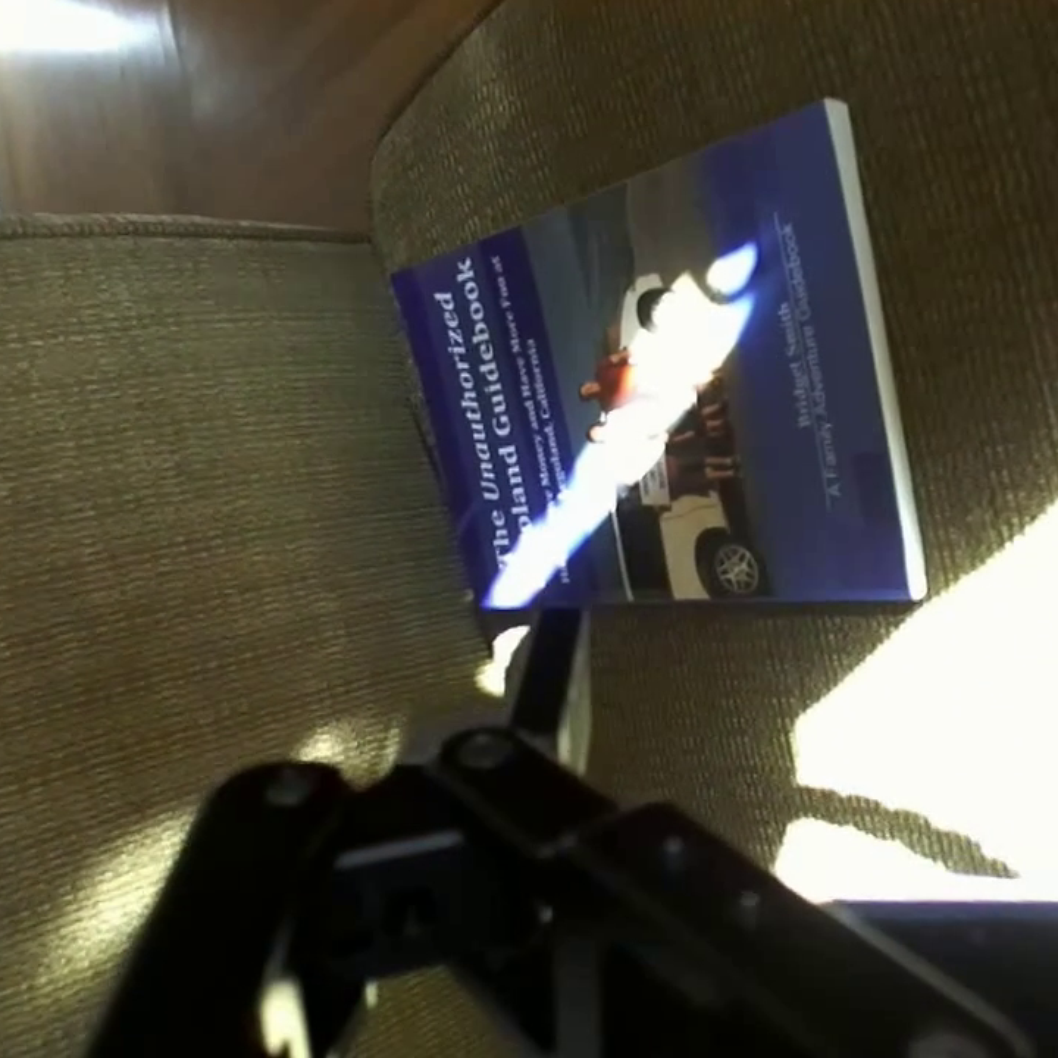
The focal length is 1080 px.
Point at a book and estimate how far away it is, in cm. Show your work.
Pixel: (644, 335)
Opposite edges: (618, 186), (690, 598)
Apparent size = √((690 - 618)² + (598 - 186)²) = 418 px
True size ≈ 15.1 cm
Distance from the camera = focal length × true size / apparent size = 1080 × 15.1 / 418 = 39.0 cm
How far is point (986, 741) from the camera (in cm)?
32.6
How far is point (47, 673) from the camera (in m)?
0.414
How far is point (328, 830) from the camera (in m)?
0.103
